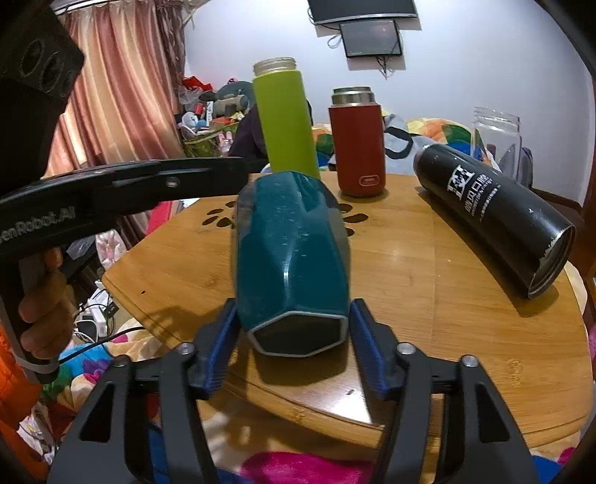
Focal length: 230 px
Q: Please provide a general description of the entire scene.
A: A gripper with dark jaws and blue pads is positioned around a teal faceted cup lying on its side on a wooden table. A green bottle, a red flask, a black cylindrical container lying on its side and a clear jar are also present. Curtains, a pale wall and assorted household items are visible in the background.
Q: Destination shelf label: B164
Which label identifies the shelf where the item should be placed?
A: The item should be placed on the shelf labelled B164.
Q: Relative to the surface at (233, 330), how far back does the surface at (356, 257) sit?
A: 3.0 inches.
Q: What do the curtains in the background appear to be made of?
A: The curtains appear to be made of fabric.
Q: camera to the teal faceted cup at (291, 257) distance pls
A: 3.6 inches.
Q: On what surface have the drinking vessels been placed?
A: A wooden table
